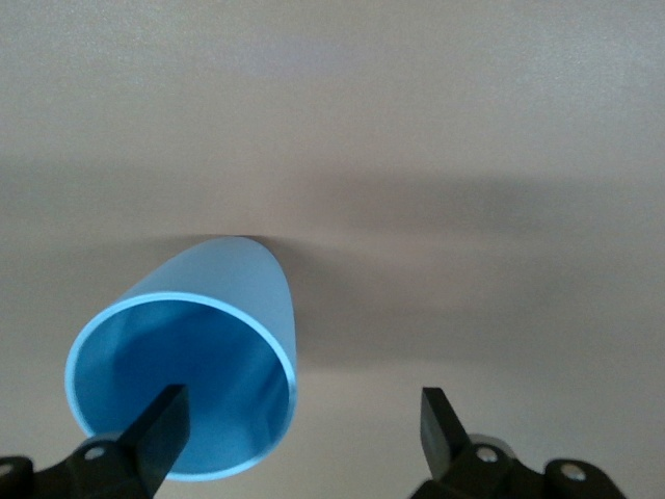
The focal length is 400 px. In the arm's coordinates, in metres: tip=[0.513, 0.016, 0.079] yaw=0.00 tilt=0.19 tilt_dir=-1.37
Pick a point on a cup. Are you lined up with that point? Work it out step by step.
Cup: pixel (219, 274)
Spot straight below the gripper: (310, 310)
Offset right in the picture ~ -0.030 m
Offset up in the picture ~ 0.054 m
Picture right, in the arm's axes = (cos(yaw), sin(yaw)) = (cos(0.00), sin(0.00)) = (1.000, 0.000)
Picture up, in the arm's axes = (-sin(yaw), cos(yaw)) = (0.000, 1.000)
Move = offset right * picture right + offset up * picture up = -0.030 * (1.000, 0.000) + 0.054 * (0.000, 1.000) = (-0.030, 0.054) m
Target = tip + move = (0.513, 0.016) + (-0.030, 0.054) = (0.483, 0.070) m
Distance to move = sqrt((-0.030)**2 + 0.054**2) = 0.062 m
Lined up (within 0.02 m)? 0.062 >= 0.02, so no
